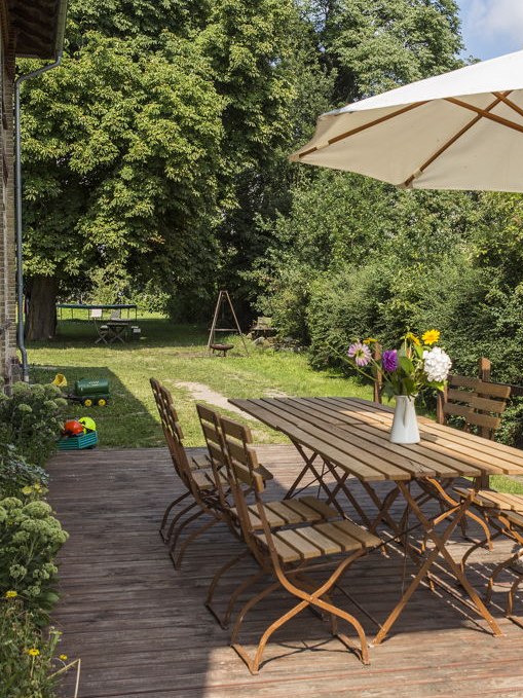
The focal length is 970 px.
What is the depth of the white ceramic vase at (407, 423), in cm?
513.3
